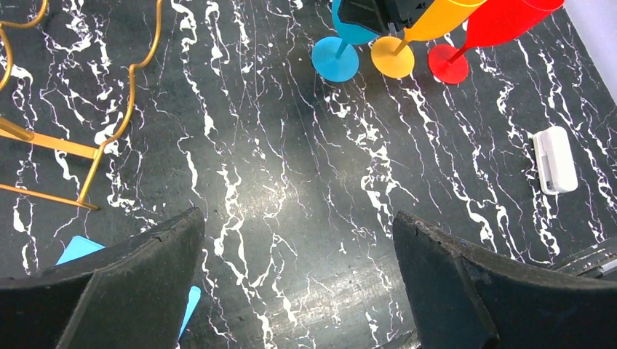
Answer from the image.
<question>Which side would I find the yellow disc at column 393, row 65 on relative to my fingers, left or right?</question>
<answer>Going by the photo, right.</answer>
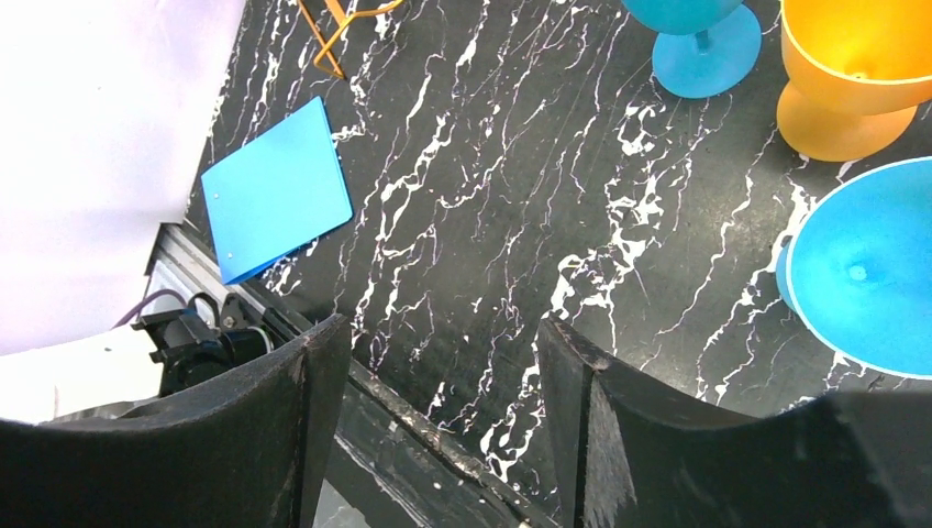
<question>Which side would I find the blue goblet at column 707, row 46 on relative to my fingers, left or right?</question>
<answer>Going by the photo, right.</answer>
